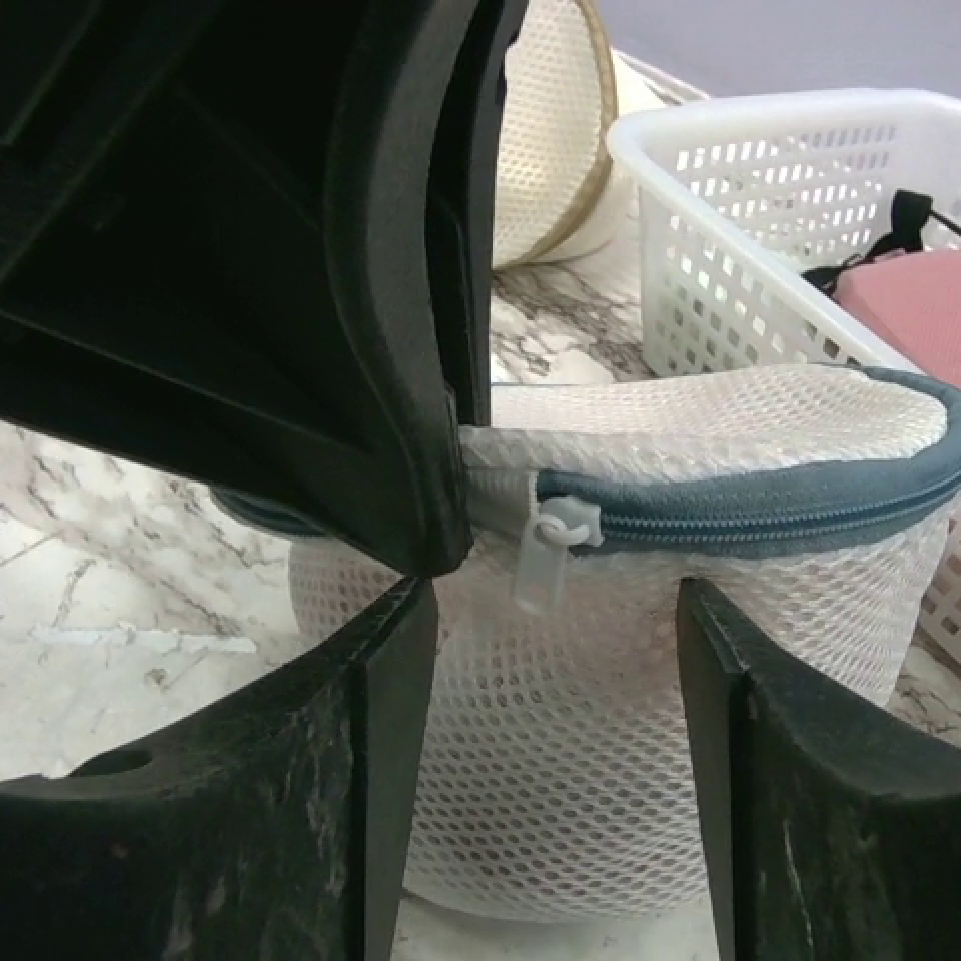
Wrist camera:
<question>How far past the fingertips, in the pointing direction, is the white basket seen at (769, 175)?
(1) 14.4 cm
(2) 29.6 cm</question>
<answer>(2) 29.6 cm</answer>
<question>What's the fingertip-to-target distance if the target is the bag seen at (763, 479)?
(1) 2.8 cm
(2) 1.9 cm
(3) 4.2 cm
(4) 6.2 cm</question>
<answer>(3) 4.2 cm</answer>
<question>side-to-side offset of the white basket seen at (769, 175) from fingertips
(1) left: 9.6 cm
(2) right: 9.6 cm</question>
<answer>(2) right: 9.6 cm</answer>
